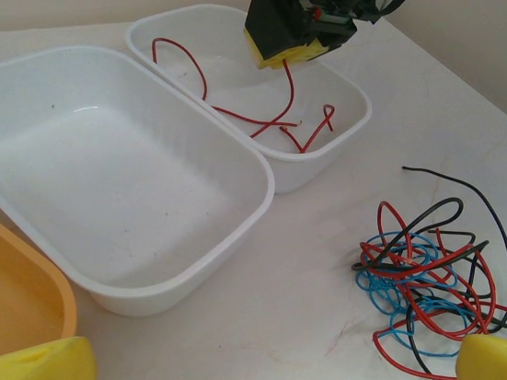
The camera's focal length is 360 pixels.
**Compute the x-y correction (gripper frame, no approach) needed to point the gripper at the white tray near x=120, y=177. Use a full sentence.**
To line the gripper up with the white tray near x=120, y=177 in its own frame, it should move 5.4 inches to the left and 1.3 inches down.

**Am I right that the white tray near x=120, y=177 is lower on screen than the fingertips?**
No.

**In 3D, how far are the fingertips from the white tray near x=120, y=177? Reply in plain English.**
Straight-line range from the fingertips to the white tray near x=120, y=177: 10.9 inches.

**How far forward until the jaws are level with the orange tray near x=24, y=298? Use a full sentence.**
The approach depth from the fingertips to the orange tray near x=24, y=298 is about 4.9 inches.

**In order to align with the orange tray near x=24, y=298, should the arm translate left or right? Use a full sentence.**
The lateral correction needed for the orange tray near x=24, y=298 is to the left.

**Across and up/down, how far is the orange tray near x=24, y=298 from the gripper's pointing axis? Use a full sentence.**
Aligning the claw with the orange tray near x=24, y=298 in the gripper's frame takes 6.6 inches to the left and 3.2 inches down.

